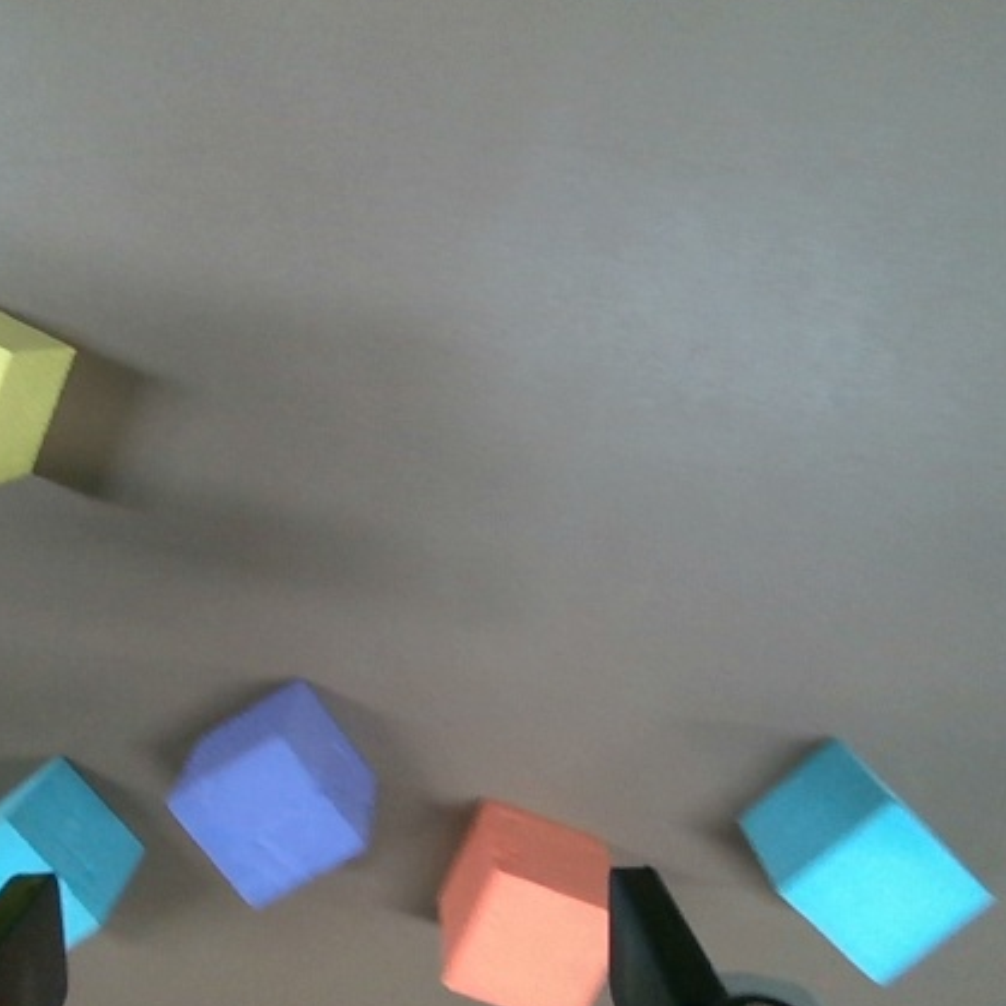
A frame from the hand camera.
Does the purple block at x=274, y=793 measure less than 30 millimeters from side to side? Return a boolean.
False
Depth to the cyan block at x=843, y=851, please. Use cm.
36.7 centimeters.
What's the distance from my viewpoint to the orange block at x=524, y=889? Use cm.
37.7 centimeters.
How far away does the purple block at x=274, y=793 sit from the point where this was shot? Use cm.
37.5 centimeters.
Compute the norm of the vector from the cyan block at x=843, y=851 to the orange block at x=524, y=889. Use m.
0.128 meters.
